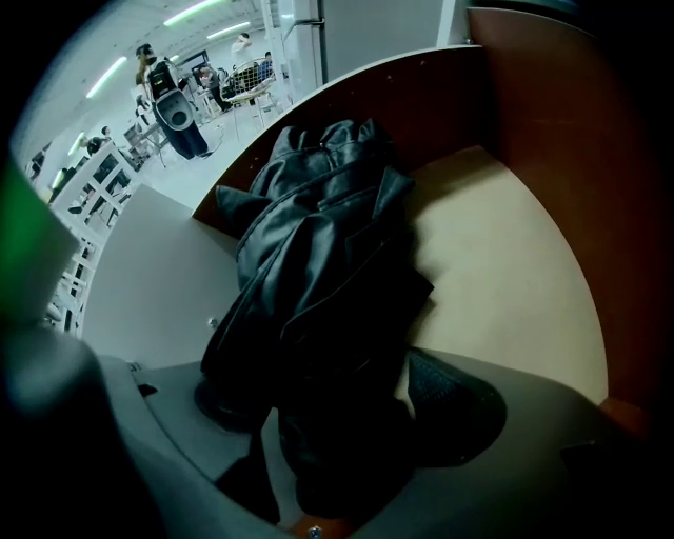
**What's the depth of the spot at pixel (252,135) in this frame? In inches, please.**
52.2 inches.

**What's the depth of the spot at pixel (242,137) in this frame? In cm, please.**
133.6 centimetres.

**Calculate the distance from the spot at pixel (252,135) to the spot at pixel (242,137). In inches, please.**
5.3 inches.

